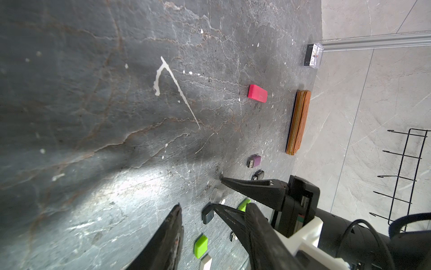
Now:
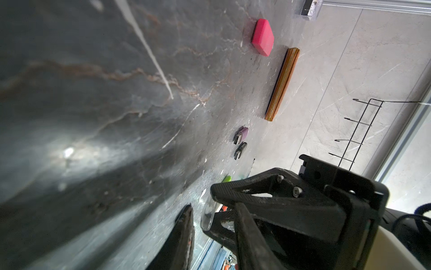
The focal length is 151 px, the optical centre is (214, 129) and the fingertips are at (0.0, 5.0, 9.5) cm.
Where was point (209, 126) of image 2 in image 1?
[222, 147]
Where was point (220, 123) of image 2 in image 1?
[231, 147]
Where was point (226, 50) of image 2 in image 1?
[228, 104]
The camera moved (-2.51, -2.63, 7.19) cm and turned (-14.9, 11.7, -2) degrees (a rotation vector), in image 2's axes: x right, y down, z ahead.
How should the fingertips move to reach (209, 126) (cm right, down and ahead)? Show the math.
Match in image 1: (222, 147)
Lens distortion: small, but non-square pixels can throw off triangulation
Depth by eye ≈ 11.6 cm
Right of the camera = (x - centre x) × depth / focal length = (209 - 214) × 11.6 / 151 = -0.4 cm
Down from the camera = (y - centre y) × depth / focal length = (126 - 129) × 11.6 / 151 = -0.2 cm
From the fingertips = (right, down, depth) - fingertips = (-0.4, -0.2, 11.6) - (0.0, 5.0, 9.5) = (-0.4, -5.2, 2.1) cm
Between the fingers? no
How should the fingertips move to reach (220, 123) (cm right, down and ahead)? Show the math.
Match in image 1: (231, 147)
Lens distortion: small
With the camera's turn undone = (231, 147) rotated by (14.9, -11.7, 2) degrees = (200, 107)
Parallax in x = 200 - 220 = -20 px
Pixels from centre = 200 - 214 = -14 px
Depth = (focal length × move right - pixels from centre × move ahead) / parallax = (151 × (-2.51) - (-14) × 7.19) / (-20) = (-379.01 - (-100.66)) / (-20) = -278.35 / (-20) = 13.9 cm
Right of the camera = (x - centre x) × depth / focal length = (220 - 214) × 13.9 / 151 = 0.6 cm
Down from the camera = (y - centre y) × depth / focal length = (123 - 129) × 13.9 / 151 = -0.6 cm
From the fingertips = (right, down, depth) - fingertips = (0.6, -0.6, 13.9) - (0.0, 5.0, 9.5) = (0.6, -5.6, 4.4) cm
Between the fingers? no
